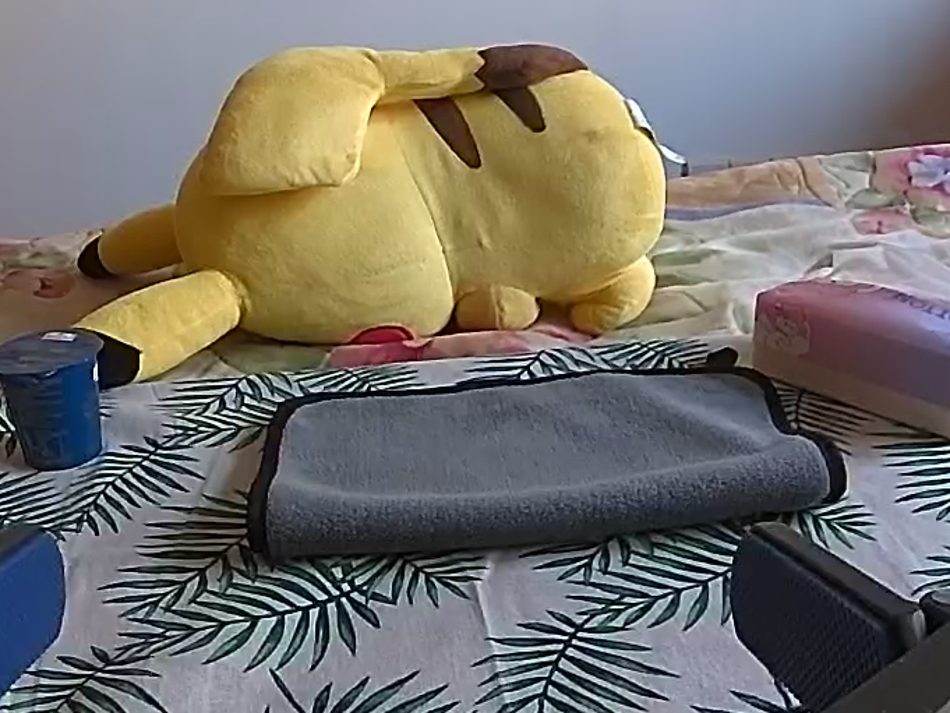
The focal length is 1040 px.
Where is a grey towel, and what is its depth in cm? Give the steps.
Position in the image: (546, 462)
Opposite edges: (252, 487), (812, 438)
Size in pixels = √((812 − 252)² + (487 − 438)²) = 562 px
Real size ≈ 27.2 cm
Depth = focal length × real size ÷ size in pixels = 1040 × 27.2 ÷ 562 = 50.3 cm
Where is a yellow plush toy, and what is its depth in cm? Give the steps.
Position in the image: (421, 191)
Opposite edges: (351, 49), (380, 326)
Size in pixels = √((380 − 351)² + (326 − 49)²) = 279 px
Real size ≈ 20.9 cm
Depth = focal length × real size ÷ size in pixels = 1040 × 20.9 ÷ 279 = 77.9 cm
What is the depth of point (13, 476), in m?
0.549
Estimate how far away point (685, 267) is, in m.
0.875
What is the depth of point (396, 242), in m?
0.748
